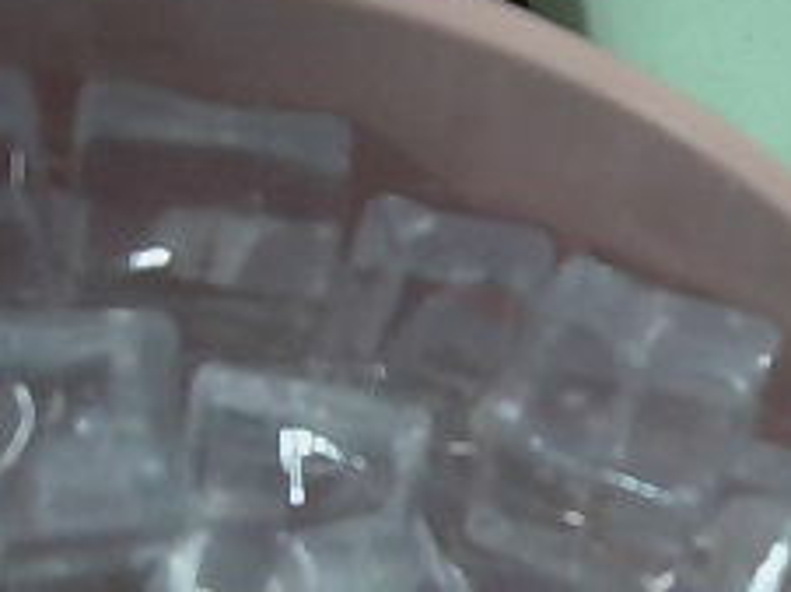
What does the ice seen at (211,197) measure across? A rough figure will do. around 2 centimetres
